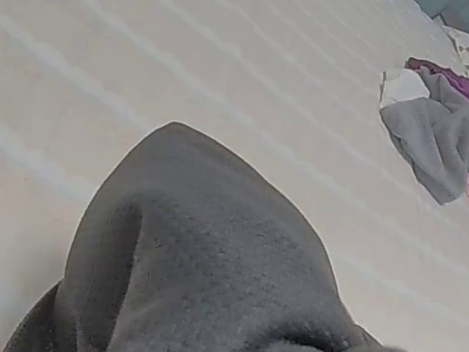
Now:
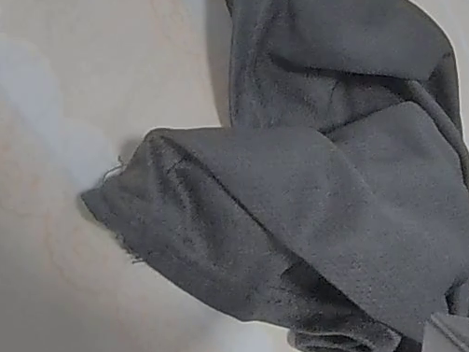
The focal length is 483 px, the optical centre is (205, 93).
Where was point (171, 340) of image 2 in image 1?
[38, 69]
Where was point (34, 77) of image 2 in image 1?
out of view
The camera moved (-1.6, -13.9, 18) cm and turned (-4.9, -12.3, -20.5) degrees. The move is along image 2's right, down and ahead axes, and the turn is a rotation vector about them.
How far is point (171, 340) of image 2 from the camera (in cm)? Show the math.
Same point in image 1: (38, 69)
Lens distortion: too large to triangulate
Estimated depth ≈ 13.3 cm
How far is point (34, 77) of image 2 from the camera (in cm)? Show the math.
Same point in image 1: out of view, so can't triangulate
Estimated depth ≈ 12.5 cm
